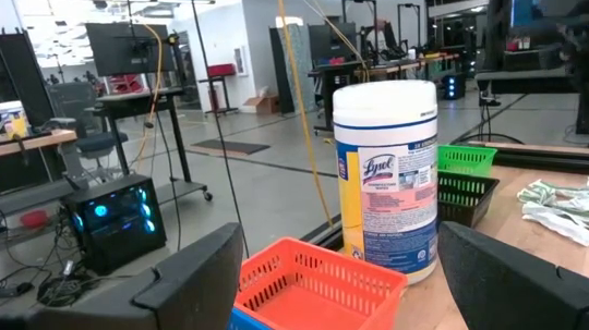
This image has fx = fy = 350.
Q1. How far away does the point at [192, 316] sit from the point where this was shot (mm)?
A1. 72 millimetres.

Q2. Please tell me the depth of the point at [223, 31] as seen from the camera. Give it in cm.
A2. 578.3 centimetres.

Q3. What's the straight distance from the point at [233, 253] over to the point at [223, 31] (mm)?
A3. 6200 millimetres.

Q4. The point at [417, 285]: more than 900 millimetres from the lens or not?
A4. No.

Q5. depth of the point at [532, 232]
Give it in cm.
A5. 45.9 centimetres.

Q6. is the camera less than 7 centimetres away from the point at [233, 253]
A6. No.

